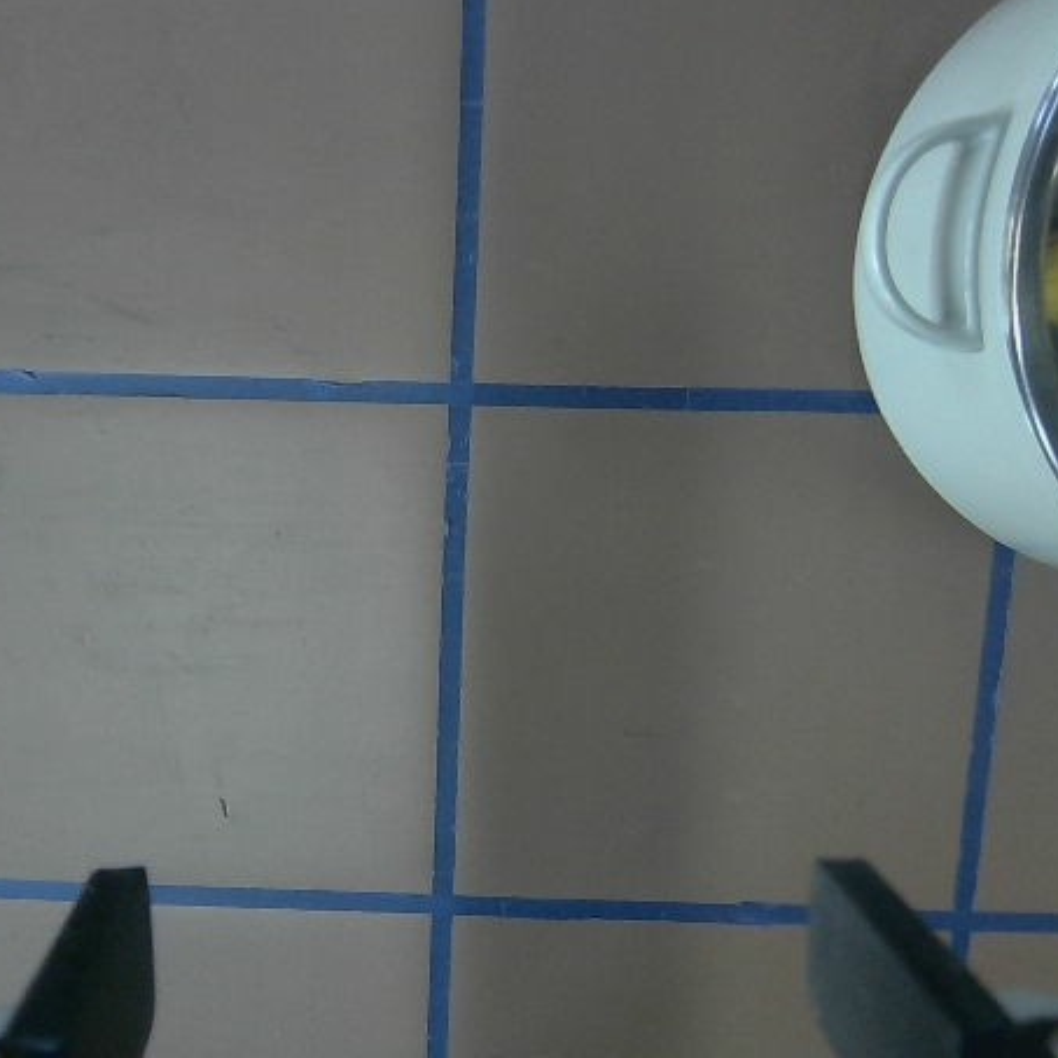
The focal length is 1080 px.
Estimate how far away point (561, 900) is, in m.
0.504
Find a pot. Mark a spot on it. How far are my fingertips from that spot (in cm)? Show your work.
Where the fingertips would meet: pixel (470, 889), depth ~ 16.0 cm
Pot: pixel (1000, 398), depth ~ 34.7 cm
Ahead = object depth - fingertip depth = 34.7 - 16.0 = 18.7 cm
Right of the fingertips ~ 18.4 cm
Down from the fingertips ~ -9.0 cm
Distance = sqrt(ahead**2 + right**2 + down**2) = sqrt(18.7**2 + 18.4**2 + (-9.0)**2) = 27.7 cm
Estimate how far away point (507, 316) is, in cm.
46.6
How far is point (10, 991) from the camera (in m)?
0.521
